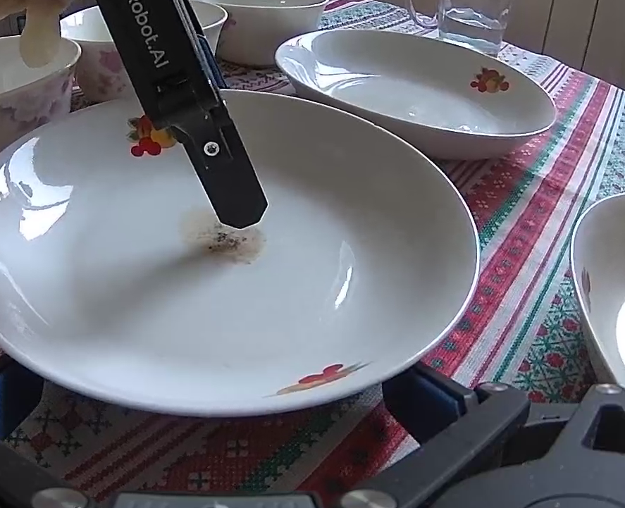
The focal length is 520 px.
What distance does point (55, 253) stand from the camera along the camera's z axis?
0.155 meters

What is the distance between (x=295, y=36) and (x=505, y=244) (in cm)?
20.4

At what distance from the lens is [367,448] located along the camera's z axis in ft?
0.482

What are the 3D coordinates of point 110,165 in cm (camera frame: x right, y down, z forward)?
(-7.5, -3.3, 18.4)

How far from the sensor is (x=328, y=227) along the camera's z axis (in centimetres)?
19.2

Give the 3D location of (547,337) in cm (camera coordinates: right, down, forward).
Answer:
(9.3, 3.3, 19.1)

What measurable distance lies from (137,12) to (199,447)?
0.399 feet

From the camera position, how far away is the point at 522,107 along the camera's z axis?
0.323 meters

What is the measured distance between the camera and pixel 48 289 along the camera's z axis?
0.144 m

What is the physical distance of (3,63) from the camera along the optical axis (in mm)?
259

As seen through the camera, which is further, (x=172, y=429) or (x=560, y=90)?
(x=560, y=90)

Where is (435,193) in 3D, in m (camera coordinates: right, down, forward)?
(0.043, -0.021, 0.180)

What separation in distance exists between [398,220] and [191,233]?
7.3 centimetres

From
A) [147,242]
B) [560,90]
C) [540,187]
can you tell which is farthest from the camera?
[560,90]

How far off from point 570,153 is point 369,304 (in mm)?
241

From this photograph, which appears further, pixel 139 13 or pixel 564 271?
pixel 564 271

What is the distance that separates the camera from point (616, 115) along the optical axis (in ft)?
1.323

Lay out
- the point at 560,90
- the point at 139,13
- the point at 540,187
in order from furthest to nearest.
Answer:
the point at 560,90, the point at 540,187, the point at 139,13

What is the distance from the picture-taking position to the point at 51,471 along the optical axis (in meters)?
0.124

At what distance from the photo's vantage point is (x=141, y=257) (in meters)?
0.167

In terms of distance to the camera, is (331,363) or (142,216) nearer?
(331,363)

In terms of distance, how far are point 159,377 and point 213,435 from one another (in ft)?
0.076

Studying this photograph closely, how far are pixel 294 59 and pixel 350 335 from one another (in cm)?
23.2
